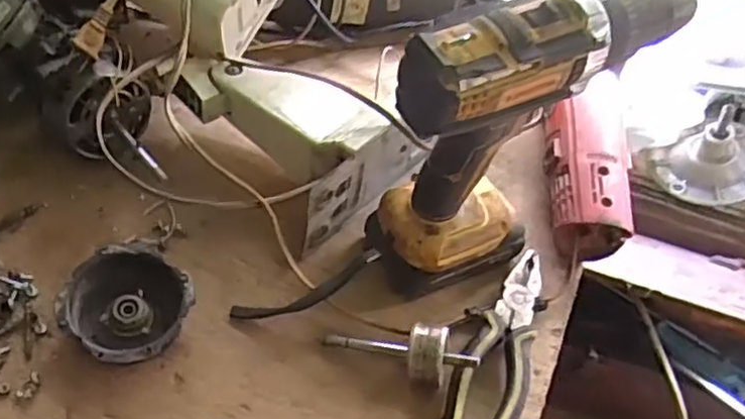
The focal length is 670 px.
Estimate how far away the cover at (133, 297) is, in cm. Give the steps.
Opposite edges: (162, 254), (89, 353)
Real size ≈ 9.0 cm
Apparent size = √((162 − 89)² + (353 − 254)²) = 123 px
Depth = focal length × real size / apparent size = 670 × 9.0 / 123 = 49.0 cm
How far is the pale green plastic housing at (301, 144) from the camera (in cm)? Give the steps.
Opposite edges: (189, 58), (330, 238)
Real size ≈ 18.8 cm
Apparent size = √((330 − 189)² + (238 − 58)²) = 229 px
Depth = focal length × real size / apparent size = 670 × 18.8 / 229 = 55.0 cm
